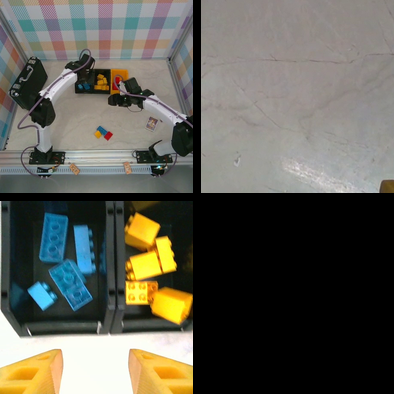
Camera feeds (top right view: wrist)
The range from the camera to the spot at pixel (287,162) is 0.255 m.
Comparing the spot at pixel (335,161) and the spot at pixel (258,179), the smaller distance from the camera belongs to the spot at pixel (335,161).
Along the camera's viewing axis, the spot at pixel (211,87) is 0.290 m out.
The z-distance from the camera to the spot at pixel (236,60) is 0.272 m.
The estimated depth of the spot at pixel (215,8) from the camera is 0.279 m.
In the real scene, the spot at pixel (247,115) and the spot at pixel (215,8) are separated by 0.094 m, point to point.
The spot at pixel (247,115) is at a depth of 0.270 m.
Going straight from the spot at pixel (258,179) to the spot at pixel (236,60) covers 0.097 m.
